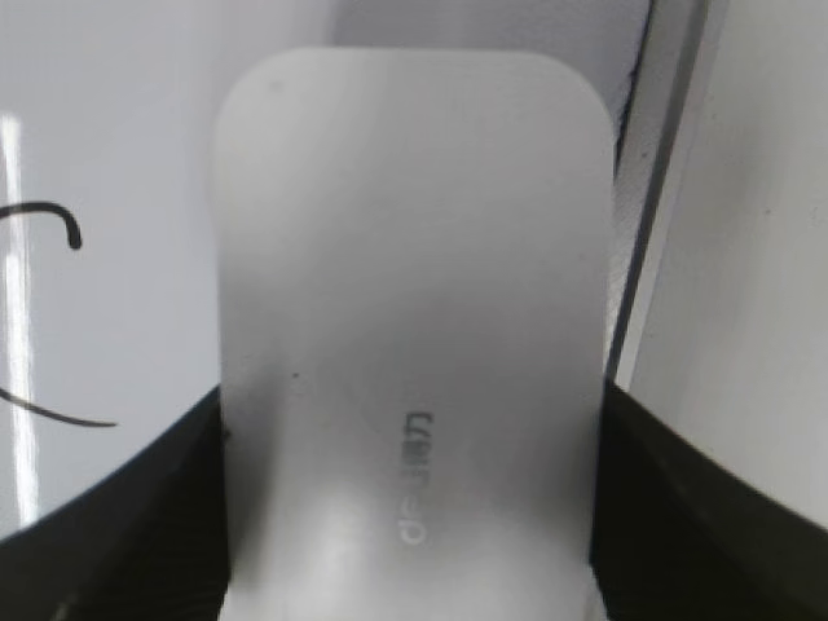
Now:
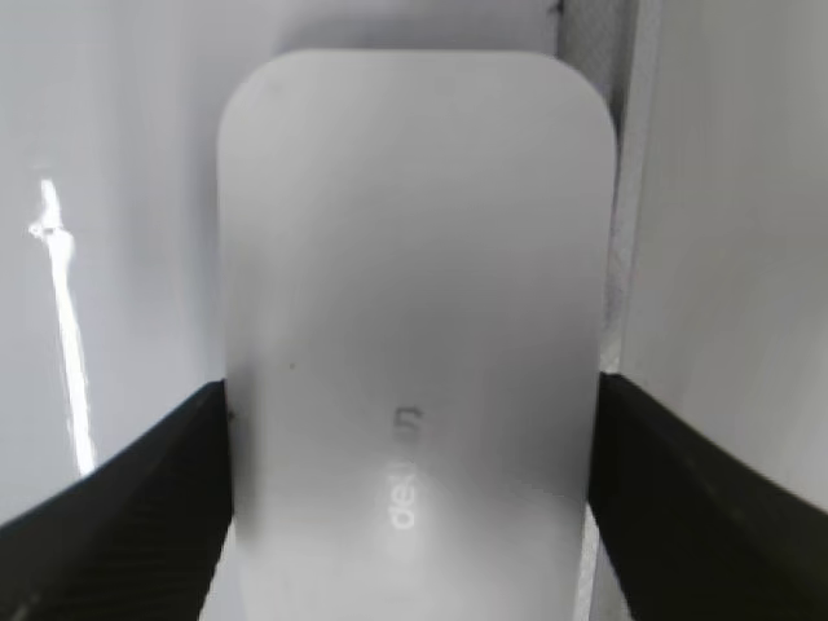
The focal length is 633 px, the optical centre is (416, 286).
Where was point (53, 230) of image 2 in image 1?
out of view
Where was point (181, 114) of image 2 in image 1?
out of view
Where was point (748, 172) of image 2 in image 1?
out of view
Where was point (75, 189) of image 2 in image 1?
out of view
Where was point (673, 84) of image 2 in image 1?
out of view
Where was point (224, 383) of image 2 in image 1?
on the gripper
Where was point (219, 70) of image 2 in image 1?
out of view
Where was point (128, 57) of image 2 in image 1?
out of view
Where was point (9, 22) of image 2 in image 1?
out of view
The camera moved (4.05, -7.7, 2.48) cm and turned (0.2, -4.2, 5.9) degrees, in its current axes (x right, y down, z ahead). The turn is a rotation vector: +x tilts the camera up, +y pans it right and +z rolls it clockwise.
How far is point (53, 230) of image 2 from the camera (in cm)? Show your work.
Same point in image 1: out of view, so can't triangulate
Depth by eye ≈ 13.5 cm
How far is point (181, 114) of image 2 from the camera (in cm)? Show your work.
Same point in image 1: out of view, so can't triangulate
Depth by eye ≈ 12.5 cm
